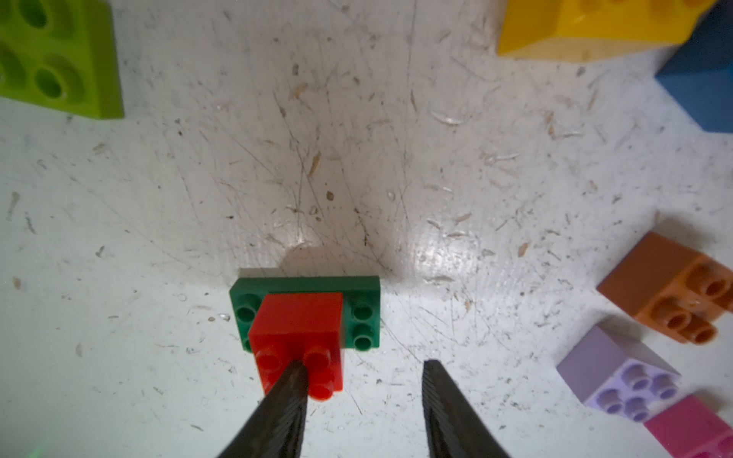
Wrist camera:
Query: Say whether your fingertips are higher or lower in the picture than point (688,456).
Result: Higher.
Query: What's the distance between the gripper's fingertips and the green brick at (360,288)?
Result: About 30 mm.
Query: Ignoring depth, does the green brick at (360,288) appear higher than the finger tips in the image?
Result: Yes.
